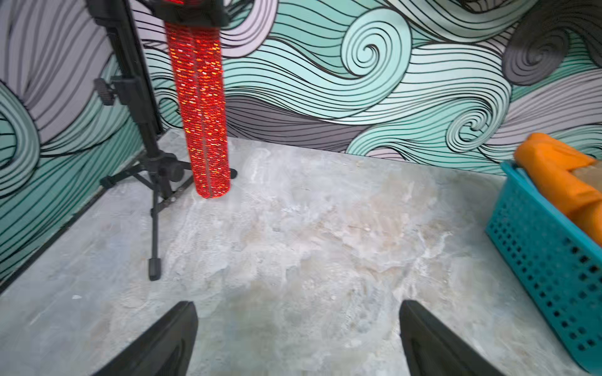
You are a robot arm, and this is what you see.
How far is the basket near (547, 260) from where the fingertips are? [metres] 0.338
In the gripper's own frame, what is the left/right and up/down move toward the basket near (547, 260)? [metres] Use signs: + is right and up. (0.299, -0.096)
